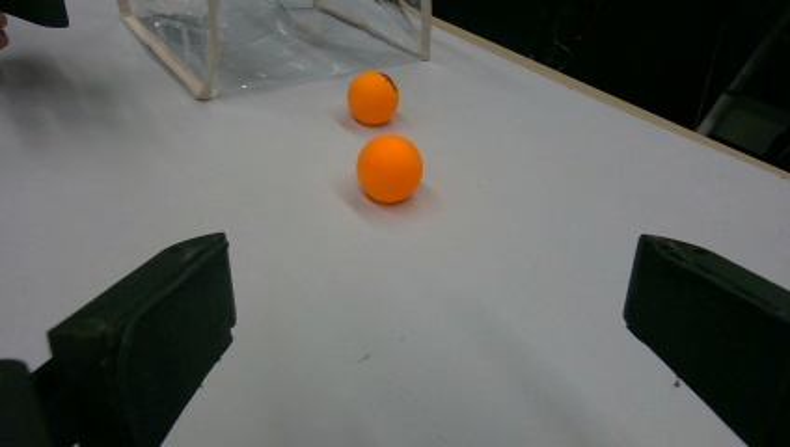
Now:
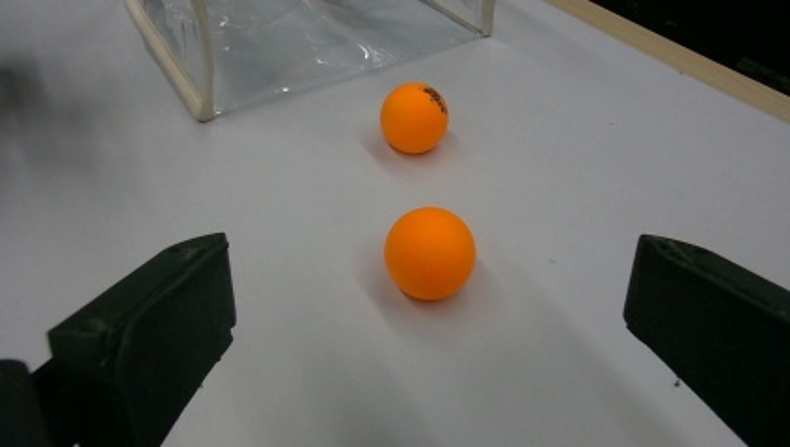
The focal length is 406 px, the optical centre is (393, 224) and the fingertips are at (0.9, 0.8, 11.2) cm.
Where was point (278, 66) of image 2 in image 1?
[261, 68]
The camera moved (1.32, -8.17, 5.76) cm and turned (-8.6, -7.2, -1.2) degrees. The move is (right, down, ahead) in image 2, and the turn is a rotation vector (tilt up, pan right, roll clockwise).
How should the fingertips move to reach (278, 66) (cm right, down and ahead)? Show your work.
Match in image 1: (261, 68)
Lens distortion: small
With the camera's turn undone = (261, 68) rotated by (8.6, 7.2, 1.2) degrees = (312, -3)
Disparity in y = -3 - 66 = -69 px
Pixels from centre = -3 - 224 = -227 px
Depth = (focal length · move down - pixels from centre · move ahead) / disparity = (406 · (-8.17) - (-227) · 5.76) / (-69) = (-3317.02 - (-1307.52)) / (-69) = -2009.5 / (-69) = 29.1 cm
Right of the camera = (x - centre x) · depth / focal length = (278 - 393) · 29.1 / 406 = -8.2 cm
Down from the camera = (y - centre y) · depth / focal length = (66 - 224) · 29.1 / 406 = -11.3 cm
Offset = (right, down, depth) - fingertips = (-8.2, -11.3, 29.1) - (0.9, 0.8, 11.2) = (-9.1, -12.1, 17.9) cm
If I closed now, would that point be between the fingertips? no
